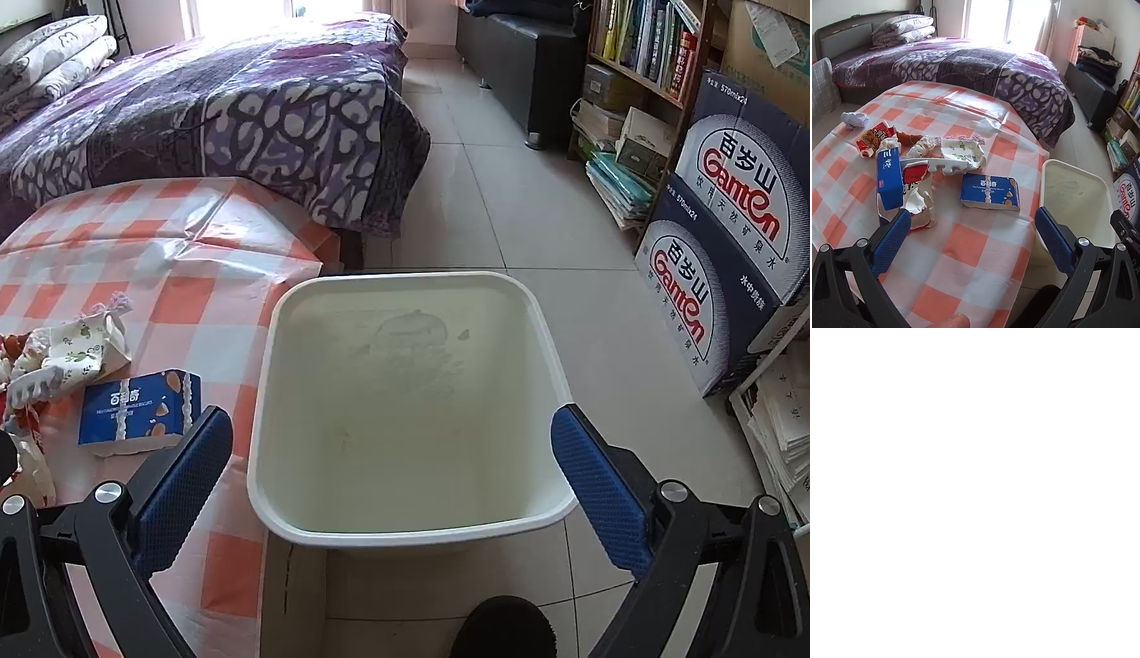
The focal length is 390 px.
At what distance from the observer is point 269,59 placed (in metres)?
0.63

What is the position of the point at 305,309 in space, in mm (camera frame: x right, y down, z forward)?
(-89, -17, 343)

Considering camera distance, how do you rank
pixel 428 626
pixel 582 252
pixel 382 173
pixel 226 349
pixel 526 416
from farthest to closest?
pixel 582 252
pixel 382 173
pixel 428 626
pixel 526 416
pixel 226 349

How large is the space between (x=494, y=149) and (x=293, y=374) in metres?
1.05

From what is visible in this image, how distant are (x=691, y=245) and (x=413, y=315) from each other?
55.9 cm

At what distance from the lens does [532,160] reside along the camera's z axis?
3.519 feet

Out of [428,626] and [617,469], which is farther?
[428,626]

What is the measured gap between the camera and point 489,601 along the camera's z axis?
37.3 centimetres

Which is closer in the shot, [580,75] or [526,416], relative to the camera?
[526,416]

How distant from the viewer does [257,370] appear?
28.4 centimetres

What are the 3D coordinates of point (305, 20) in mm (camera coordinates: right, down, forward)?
(-383, -1196, 1151)

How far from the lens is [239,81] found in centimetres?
52.8

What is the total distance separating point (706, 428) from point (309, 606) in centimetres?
64.6

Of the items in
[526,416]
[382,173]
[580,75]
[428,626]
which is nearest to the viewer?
[526,416]

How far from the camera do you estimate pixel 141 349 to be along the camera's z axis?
288 millimetres

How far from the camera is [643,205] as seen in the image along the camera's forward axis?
705mm

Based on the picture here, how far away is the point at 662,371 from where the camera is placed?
0.59m

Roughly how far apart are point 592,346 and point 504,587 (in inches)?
16.66

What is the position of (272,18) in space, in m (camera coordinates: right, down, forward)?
(-0.857, -2.001, 1.849)

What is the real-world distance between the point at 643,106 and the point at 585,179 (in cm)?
29.7

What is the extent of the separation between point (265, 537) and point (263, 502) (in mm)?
34

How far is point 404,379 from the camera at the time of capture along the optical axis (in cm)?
44.8
